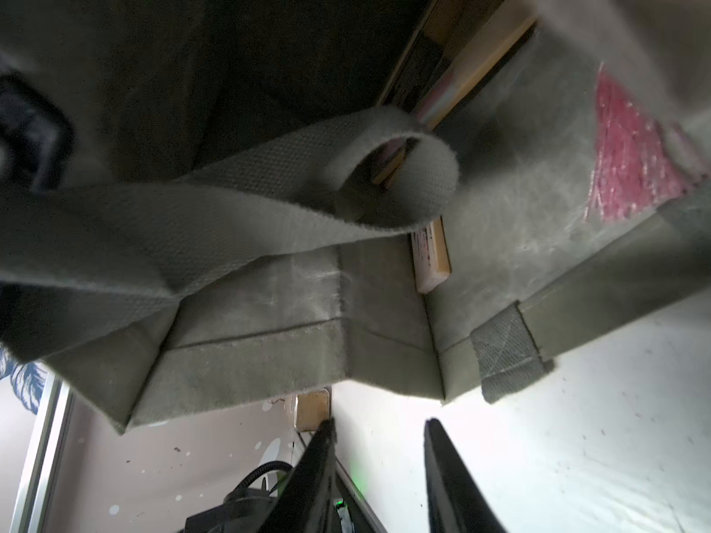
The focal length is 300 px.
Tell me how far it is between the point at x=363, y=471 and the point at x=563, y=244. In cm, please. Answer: about 29.3 centimeters
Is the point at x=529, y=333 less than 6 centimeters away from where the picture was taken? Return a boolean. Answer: false
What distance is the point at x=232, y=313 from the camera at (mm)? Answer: about 159 millimeters
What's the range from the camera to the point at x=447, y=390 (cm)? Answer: about 20.1 centimeters
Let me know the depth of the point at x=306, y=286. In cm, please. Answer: about 16.9 centimeters
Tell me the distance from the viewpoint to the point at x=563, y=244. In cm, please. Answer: about 13.8 centimeters
